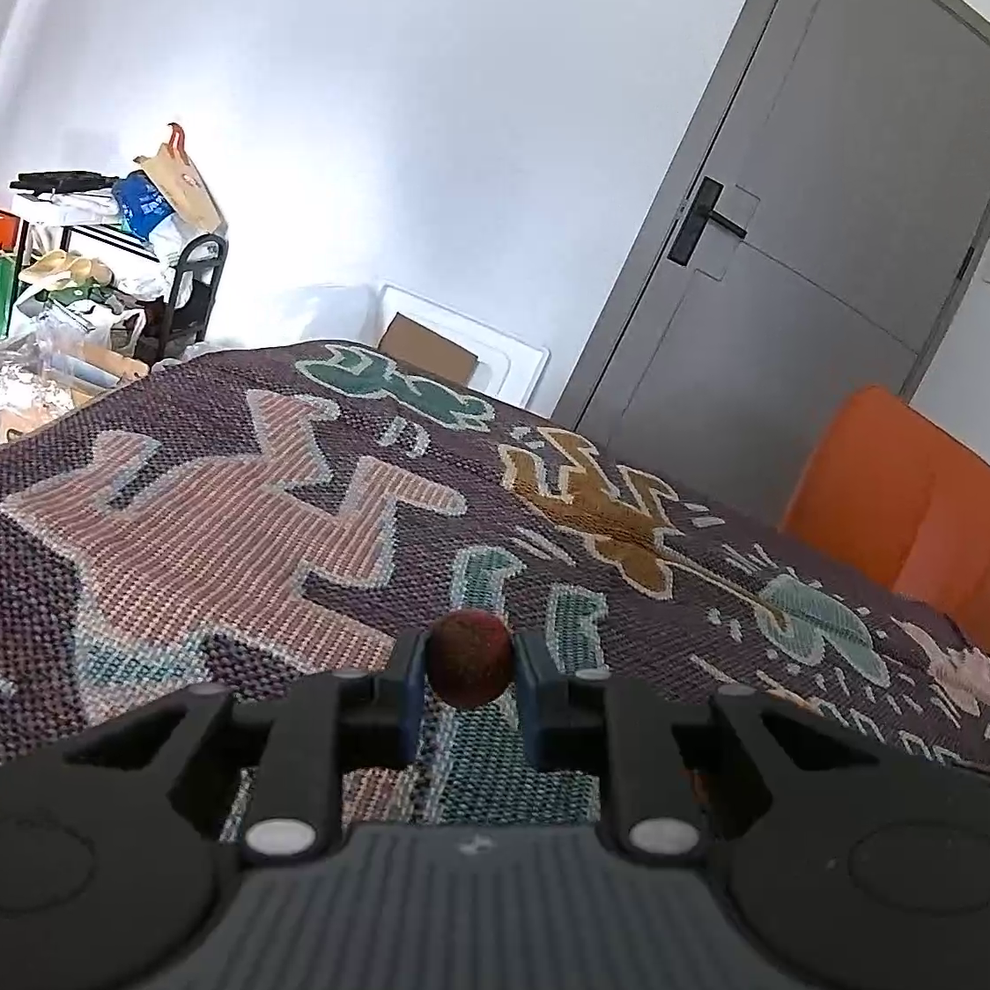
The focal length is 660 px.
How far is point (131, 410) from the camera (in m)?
0.274
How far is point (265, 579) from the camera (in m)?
0.216
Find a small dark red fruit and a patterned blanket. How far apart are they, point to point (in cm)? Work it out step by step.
Small dark red fruit: at (469, 656), depth ≈ 13.6 cm
Patterned blanket: at (216, 518), depth ≈ 23.4 cm
Offset in the image plane ≈ 9.9 cm
Depth offset = 23.4 - 13.6 = 9.8 cm
Distance = √(offset in the image plane² + depth offset²) = √(9.9² + 9.8²) = 13.9 cm
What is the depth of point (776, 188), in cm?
139.3
